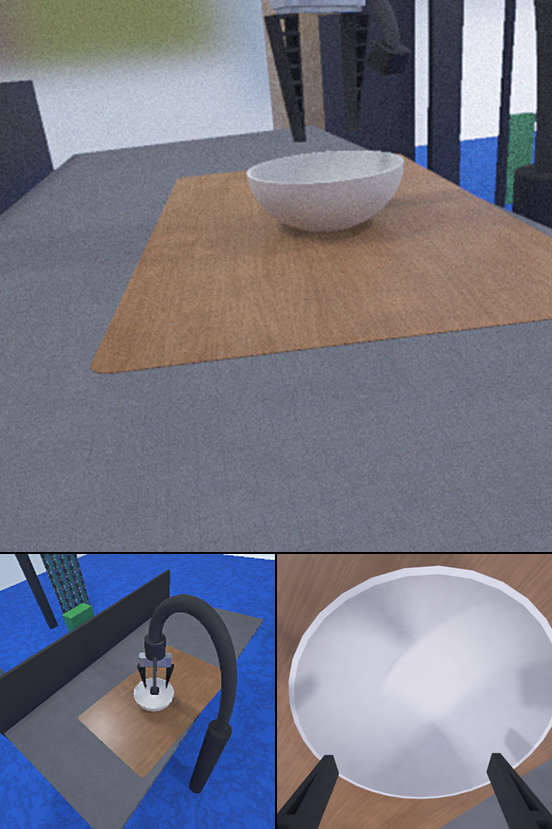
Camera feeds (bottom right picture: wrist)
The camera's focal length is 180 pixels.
[request] Along the tool's pointing axis, how far past the tip is the bowl? Give it in mm.
[reply] 93mm
[request] Which direction and how far sideways to align the fingertips with the bowl? Give it in mm.
[reply] 11mm right
[request] The bowl: how far above or below the gripper axis, as the wrist camera sees it? Give it in mm.
[reply] 3mm up
